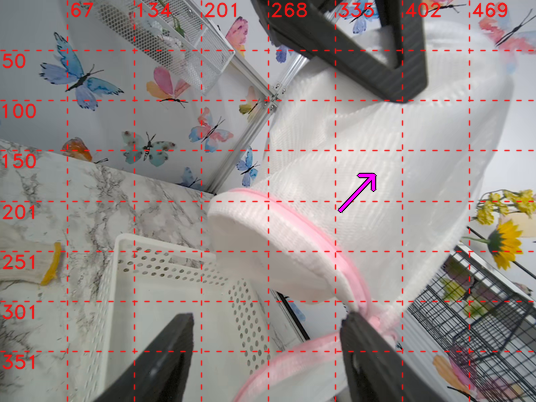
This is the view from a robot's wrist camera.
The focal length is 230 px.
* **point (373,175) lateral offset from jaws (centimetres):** right: 5
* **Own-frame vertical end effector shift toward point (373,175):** up
